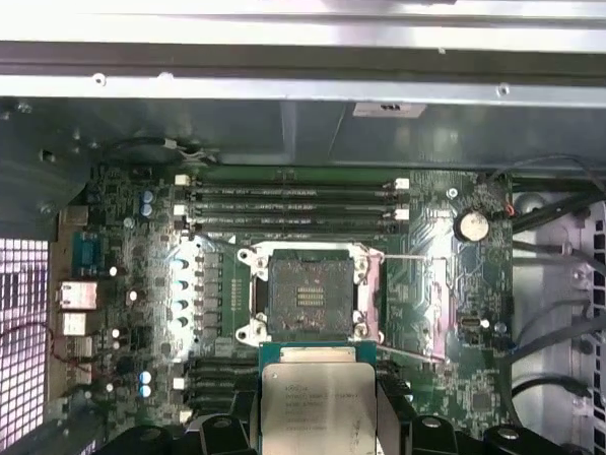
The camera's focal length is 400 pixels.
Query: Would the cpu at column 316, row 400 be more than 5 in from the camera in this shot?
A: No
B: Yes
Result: B
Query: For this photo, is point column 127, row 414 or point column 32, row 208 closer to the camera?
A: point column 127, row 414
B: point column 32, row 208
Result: B
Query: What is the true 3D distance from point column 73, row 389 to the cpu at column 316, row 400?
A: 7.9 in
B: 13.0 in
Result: A
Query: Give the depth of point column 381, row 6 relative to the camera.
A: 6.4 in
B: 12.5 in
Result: B
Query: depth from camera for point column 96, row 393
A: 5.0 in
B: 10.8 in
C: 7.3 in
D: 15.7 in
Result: B
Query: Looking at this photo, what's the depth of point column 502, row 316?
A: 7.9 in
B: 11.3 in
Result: B
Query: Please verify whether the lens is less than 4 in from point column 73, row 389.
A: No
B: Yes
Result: A
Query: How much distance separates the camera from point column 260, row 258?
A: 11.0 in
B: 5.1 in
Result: A
